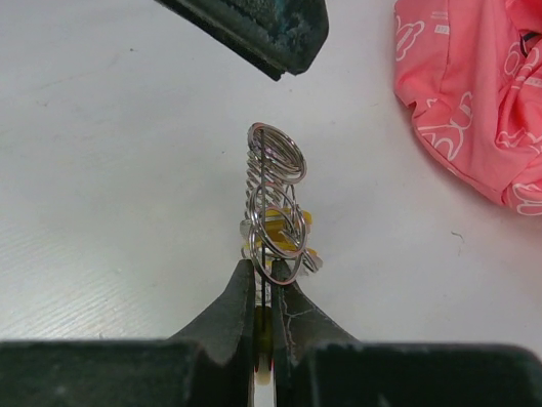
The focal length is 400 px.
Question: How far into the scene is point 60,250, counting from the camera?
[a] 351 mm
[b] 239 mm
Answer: [b]

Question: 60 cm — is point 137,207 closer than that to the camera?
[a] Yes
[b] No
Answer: [a]

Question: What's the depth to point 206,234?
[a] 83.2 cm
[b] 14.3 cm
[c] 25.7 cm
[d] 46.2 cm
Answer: [c]

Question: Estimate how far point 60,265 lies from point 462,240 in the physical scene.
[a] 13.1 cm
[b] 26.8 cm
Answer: [b]

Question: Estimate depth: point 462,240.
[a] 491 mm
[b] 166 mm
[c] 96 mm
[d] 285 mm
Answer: [d]

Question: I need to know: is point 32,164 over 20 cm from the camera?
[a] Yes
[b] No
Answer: [a]

